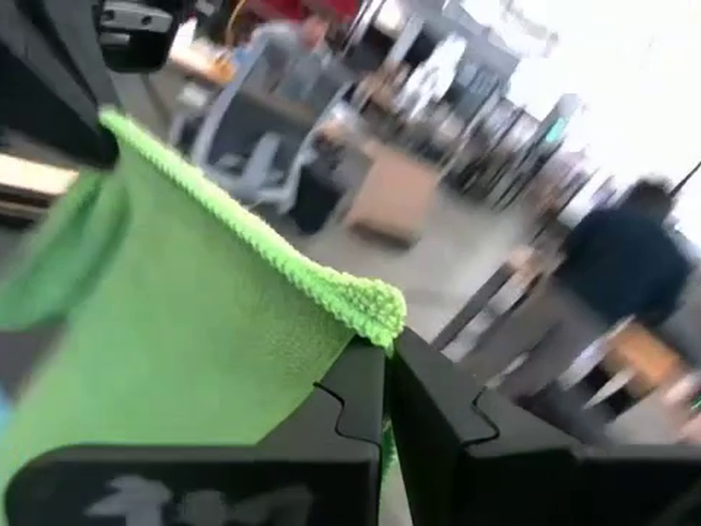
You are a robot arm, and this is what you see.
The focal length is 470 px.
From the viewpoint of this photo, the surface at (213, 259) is 5in away.
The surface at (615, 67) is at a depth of 150in.
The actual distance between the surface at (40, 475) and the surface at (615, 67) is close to 182in.
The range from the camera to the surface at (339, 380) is 3in.
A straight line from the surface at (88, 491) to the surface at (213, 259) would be 4in long.
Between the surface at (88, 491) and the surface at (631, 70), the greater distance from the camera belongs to the surface at (631, 70).
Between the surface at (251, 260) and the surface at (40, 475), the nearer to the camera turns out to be the surface at (40, 475).
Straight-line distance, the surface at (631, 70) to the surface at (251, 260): 178in.
